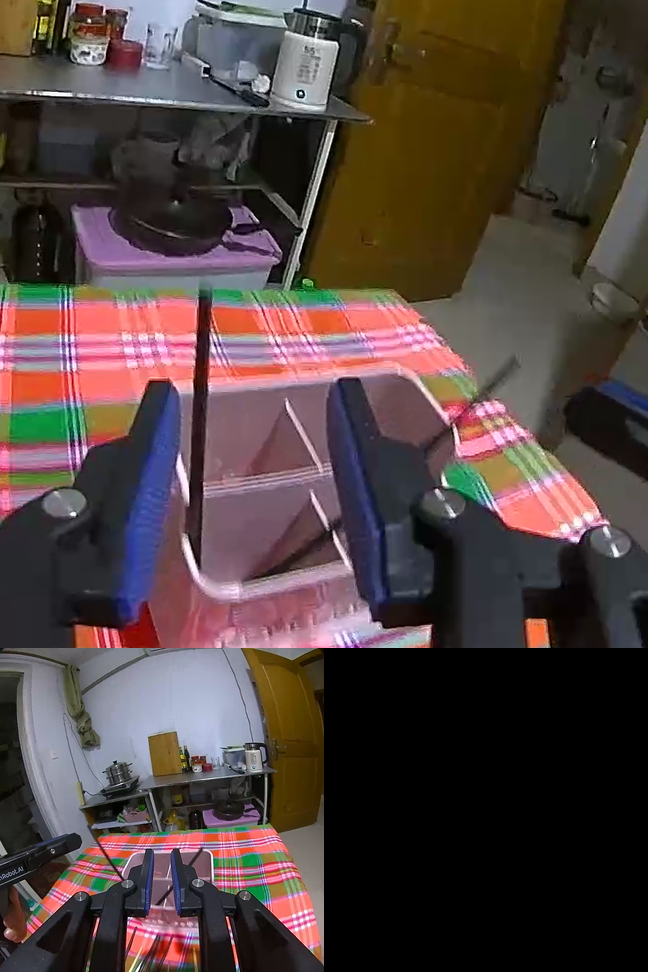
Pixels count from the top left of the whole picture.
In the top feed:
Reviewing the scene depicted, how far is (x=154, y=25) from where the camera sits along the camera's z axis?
1.36 m

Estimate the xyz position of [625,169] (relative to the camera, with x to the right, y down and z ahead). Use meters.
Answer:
(1.670, -0.772, 2.683)

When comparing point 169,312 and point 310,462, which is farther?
point 169,312

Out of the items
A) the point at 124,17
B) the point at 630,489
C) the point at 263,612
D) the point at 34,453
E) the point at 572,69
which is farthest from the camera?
the point at 572,69

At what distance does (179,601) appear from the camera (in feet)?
0.80

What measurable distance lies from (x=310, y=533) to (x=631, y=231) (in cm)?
303.3

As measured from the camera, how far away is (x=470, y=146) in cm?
183.4

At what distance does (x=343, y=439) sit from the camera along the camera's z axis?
0.10 m

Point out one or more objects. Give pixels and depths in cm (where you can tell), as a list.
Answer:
- kettle (310, 69): 123.9 cm
- pink divided utensil box (262, 523): 27.1 cm
- black chopstick (201, 409)
- wooden door (480, 34): 155.0 cm

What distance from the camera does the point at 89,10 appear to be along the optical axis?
1.23 meters

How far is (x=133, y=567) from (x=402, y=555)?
0.127 feet

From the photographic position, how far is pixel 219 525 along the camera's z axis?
0.26m

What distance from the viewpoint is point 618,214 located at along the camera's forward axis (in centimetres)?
277.7

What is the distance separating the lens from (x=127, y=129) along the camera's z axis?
1444 mm

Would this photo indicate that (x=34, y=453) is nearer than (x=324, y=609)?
No

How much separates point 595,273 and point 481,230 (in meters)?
1.19

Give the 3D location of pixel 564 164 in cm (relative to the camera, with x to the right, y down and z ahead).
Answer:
(173.1, -105.8, 362.3)

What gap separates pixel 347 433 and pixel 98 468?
0.04 meters
